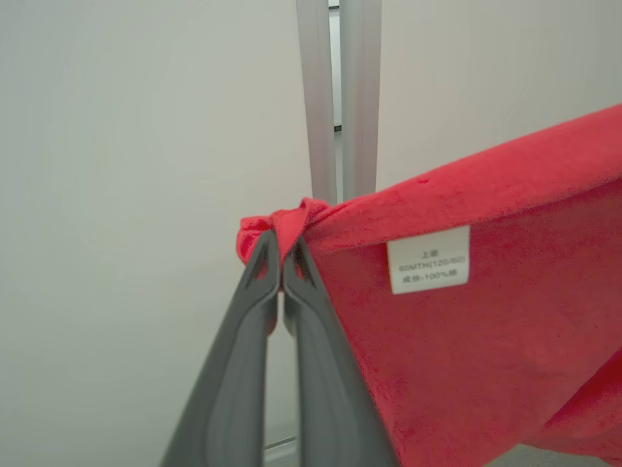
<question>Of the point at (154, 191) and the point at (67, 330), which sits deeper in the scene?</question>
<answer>the point at (67, 330)</answer>
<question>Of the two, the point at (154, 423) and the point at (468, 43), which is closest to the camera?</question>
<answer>the point at (468, 43)</answer>
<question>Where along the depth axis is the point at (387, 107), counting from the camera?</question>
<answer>0.334 m</answer>
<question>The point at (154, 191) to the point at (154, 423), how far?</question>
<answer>0.390 m</answer>
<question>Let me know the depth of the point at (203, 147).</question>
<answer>0.300 m</answer>
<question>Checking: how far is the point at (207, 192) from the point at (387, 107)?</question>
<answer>0.207 m</answer>
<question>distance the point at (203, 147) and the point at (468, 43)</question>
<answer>0.294 m</answer>
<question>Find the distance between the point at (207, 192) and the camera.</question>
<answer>0.323 m</answer>
